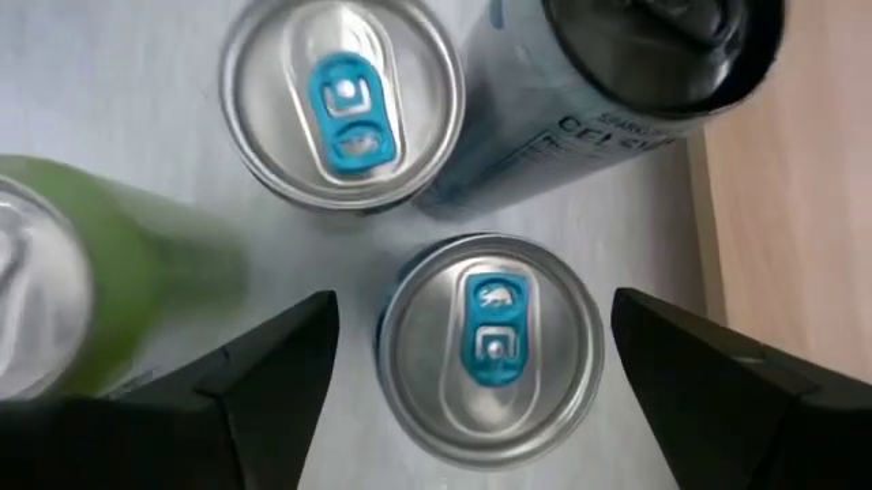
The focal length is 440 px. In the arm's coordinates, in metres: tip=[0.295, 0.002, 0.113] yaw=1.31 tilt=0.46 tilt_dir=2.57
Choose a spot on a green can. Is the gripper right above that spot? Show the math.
Green can: at (111, 278)
Going straight down, the gripper lands at: (475, 319)
Error right in the image ≈ -0.086 m
Error up in the image ≈ 0.009 m
Image right, in the arm's axes = (cos(yaw), sin(yaw)) = (cos(1.31), sin(1.31)) = (0.258, 0.966)
Image up, in the arm's axes = (-sin(yaw), cos(yaw)) = (-0.966, 0.258)
Move = error right × image right + error up × image up = -0.086 × (0.258, 0.966) + 0.009 × (-0.966, 0.258) = (-0.031, -0.081) m
Goal = tip + move = (0.295, 0.002) + (-0.031, -0.081) = (0.264, -0.079) m
Length of the move = √((-0.031)² + (-0.081)²) = 0.087 m
Lined up (within 0.02 m)? 0.087 ≥ 0.02, so no
